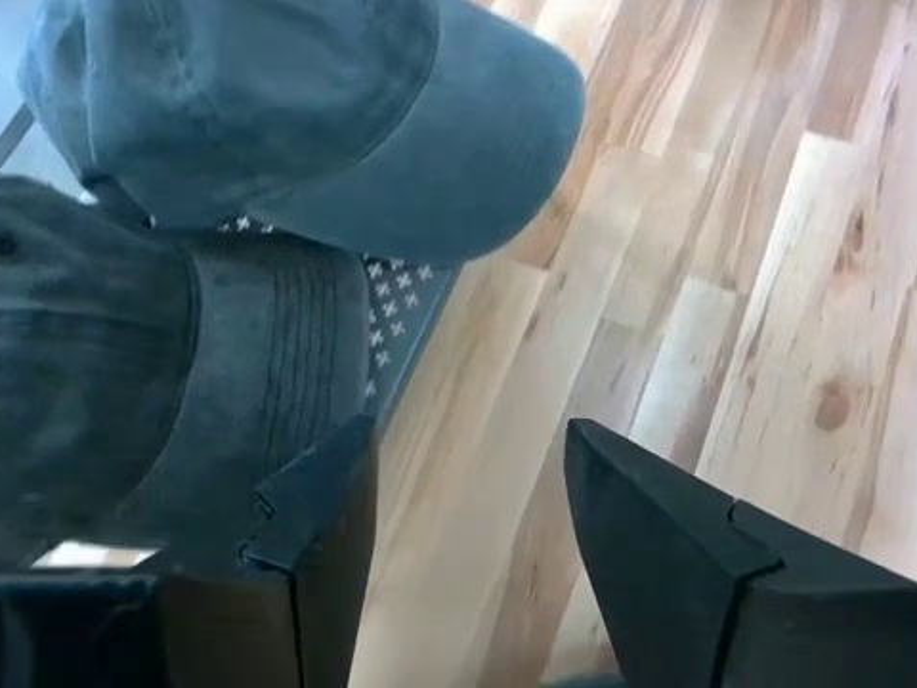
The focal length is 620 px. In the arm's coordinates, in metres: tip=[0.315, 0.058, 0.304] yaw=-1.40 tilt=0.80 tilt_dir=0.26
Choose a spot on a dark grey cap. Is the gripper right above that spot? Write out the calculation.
Dark grey cap: pixel (12, 364)
Going straight down, the gripper lands at: (487, 593)
Gap right in the image ≈ -0.173 m
Gap up in the image ≈ 0.066 m
Image right, in the arm's axes = (cos(yaw), sin(yaw)) = (cos(-1.40), sin(-1.40)) = (0.170, -0.985)
Image up, in the arm's axes = (-sin(yaw), cos(yaw)) = (0.985, 0.170)
Move = gap right * image right + gap up * image up = -0.173 * (0.170, -0.985) + 0.066 * (0.985, 0.170) = (0.036, 0.182) m
New position = tip + move = (0.315, 0.058) + (0.036, 0.182) = (0.351, 0.240) m
Distance to move = sqrt(0.036^2 + 0.182^2) = 0.186 m
Lined up (within 0.02 m)? 0.186 >= 0.02, so no
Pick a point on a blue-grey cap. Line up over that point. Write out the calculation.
Blue-grey cap: pixel (300, 106)
Going straight down, the gripper lands at: (487, 593)
Gap right in the image ≈ -0.067 m
Gap up in the image ≈ 0.175 m
Image right, in the arm's axes = (cos(yaw), sin(yaw)) = (cos(-1.40), sin(-1.40)) = (0.170, -0.985)
Image up, in the arm's axes = (-sin(yaw), cos(yaw)) = (0.985, 0.170)
Move = gap right * image right + gap up * image up = -0.067 * (0.170, -0.985) + 0.175 * (0.985, 0.170) = (0.161, 0.096) m
New position = tip + move = (0.315, 0.058) + (0.161, 0.096) = (0.476, 0.154) m
Distance to move = sqrt(0.161^2 + 0.096^2) = 0.187 m
Already lined up (within 0.02 m)? 0.187 >= 0.02, so no
